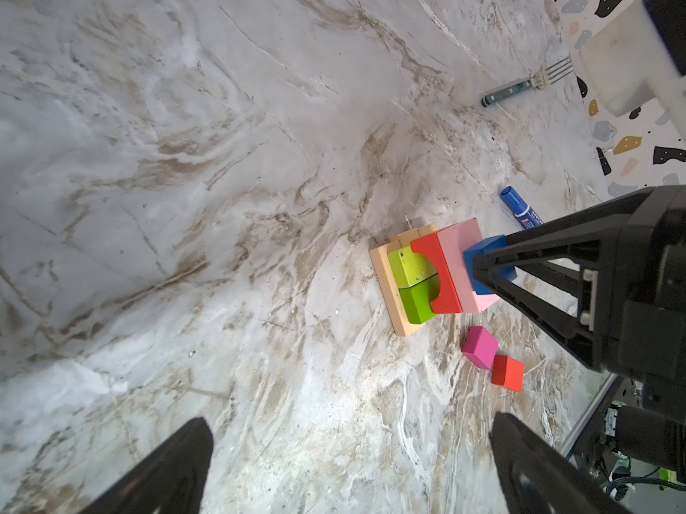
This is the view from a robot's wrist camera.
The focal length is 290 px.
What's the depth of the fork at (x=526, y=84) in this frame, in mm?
Approx. 410 mm
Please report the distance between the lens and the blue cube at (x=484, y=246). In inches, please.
Approx. 7.3 in
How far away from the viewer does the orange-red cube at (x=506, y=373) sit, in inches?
Approx. 11.6 in
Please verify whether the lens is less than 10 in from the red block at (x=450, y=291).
Yes
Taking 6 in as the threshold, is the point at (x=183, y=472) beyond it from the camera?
No
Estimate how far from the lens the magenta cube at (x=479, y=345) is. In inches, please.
Approx. 11.0 in
